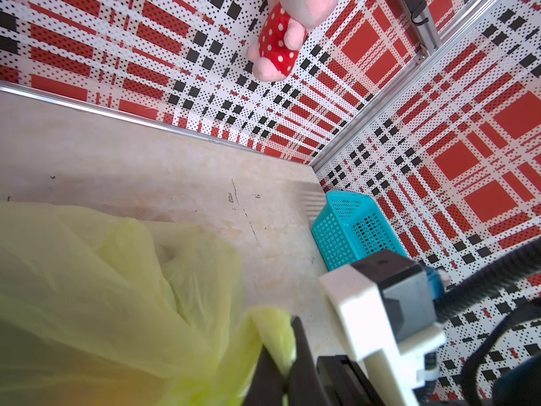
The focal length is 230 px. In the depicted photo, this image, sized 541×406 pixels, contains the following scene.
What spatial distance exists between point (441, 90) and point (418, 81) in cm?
6.8

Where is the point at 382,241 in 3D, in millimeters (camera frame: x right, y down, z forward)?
(333, 105, 655)

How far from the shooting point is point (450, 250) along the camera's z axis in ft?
1.791

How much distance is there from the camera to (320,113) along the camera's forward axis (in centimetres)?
66.3

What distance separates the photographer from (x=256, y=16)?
0.407 m

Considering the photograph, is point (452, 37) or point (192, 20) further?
point (452, 37)

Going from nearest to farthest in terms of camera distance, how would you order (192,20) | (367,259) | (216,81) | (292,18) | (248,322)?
(248,322), (367,259), (292,18), (192,20), (216,81)

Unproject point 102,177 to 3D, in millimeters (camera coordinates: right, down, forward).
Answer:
(-249, -36, 355)

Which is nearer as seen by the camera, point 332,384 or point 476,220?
point 332,384

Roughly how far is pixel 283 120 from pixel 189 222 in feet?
1.284

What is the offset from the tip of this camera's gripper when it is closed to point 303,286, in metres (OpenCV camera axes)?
(0.066, 0.114, 0.384)

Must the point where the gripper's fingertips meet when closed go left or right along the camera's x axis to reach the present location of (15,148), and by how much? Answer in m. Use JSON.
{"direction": "left", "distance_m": 0.330}

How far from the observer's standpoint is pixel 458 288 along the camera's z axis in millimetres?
111

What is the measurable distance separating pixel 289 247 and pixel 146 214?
291 millimetres

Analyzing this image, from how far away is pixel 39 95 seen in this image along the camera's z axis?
0.384 m

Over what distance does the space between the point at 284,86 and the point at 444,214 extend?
0.504 m

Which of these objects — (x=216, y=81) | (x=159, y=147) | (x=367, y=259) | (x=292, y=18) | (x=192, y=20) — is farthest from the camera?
(x=216, y=81)

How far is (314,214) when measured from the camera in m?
0.651

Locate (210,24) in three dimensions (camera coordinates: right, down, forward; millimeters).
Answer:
(-102, -289, 397)

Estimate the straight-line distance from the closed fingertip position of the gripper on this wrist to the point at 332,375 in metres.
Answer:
0.087

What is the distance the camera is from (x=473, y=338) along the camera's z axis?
0.511 m

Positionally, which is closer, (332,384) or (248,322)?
(248,322)

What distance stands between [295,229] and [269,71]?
1.092ft

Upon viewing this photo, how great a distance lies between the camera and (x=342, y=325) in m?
0.102

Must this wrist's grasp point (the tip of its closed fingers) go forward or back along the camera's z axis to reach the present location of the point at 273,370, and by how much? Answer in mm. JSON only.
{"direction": "back", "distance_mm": 28}

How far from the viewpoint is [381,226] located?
2.174 feet

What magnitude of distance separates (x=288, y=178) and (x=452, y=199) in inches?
16.71
